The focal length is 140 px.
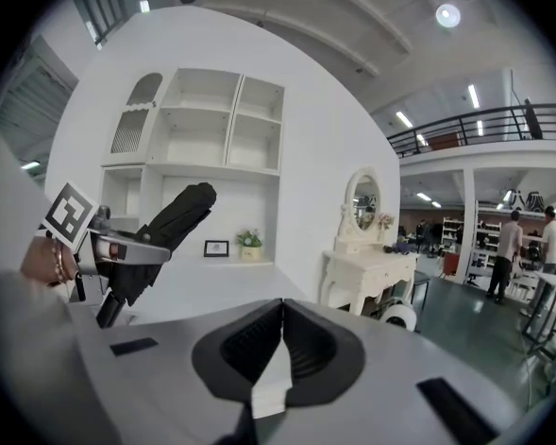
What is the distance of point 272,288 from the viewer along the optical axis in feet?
1.70

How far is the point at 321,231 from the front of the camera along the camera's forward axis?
115.7cm

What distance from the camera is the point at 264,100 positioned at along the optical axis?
844 mm

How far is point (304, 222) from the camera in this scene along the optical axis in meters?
1.09

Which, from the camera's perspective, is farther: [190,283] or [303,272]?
[303,272]

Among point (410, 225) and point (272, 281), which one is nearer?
point (272, 281)

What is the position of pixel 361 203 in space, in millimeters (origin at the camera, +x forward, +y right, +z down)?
(1334, 859, -204)

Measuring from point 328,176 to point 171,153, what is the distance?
46.04 inches

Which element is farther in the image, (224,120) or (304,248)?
(304,248)

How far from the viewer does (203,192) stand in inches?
9.55

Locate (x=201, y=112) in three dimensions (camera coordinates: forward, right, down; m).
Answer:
(0.611, -0.413, -0.587)

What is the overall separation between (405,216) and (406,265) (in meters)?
6.19

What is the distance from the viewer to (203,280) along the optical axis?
1.742 feet

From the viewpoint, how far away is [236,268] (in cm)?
69.0

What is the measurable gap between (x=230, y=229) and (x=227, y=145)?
503 mm

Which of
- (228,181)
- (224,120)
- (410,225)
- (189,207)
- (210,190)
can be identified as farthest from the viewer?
(410,225)

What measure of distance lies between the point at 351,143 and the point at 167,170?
153.9 centimetres

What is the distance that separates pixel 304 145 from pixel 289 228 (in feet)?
2.17

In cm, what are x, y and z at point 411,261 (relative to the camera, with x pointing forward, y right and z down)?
(102.0, 128.3, 36.4)

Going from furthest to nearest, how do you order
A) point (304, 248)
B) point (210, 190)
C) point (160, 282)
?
point (304, 248) → point (160, 282) → point (210, 190)

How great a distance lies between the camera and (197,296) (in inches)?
16.24

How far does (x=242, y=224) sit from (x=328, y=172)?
2.734 feet

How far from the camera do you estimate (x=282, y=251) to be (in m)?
1.04
